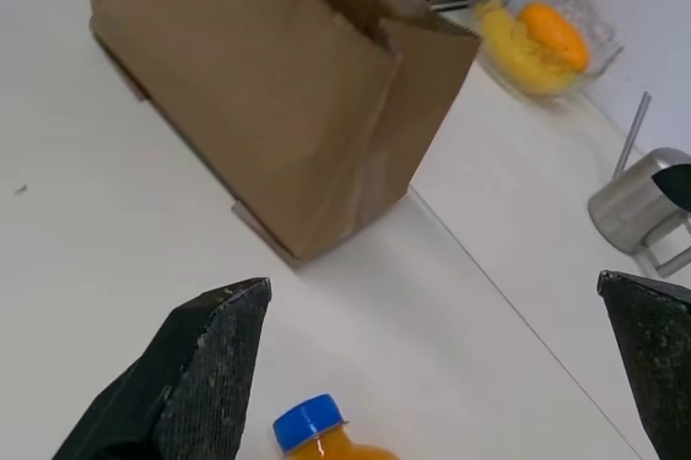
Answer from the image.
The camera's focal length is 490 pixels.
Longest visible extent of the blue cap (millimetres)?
Roughly 27 mm
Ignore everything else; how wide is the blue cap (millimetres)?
Roughly 14 mm
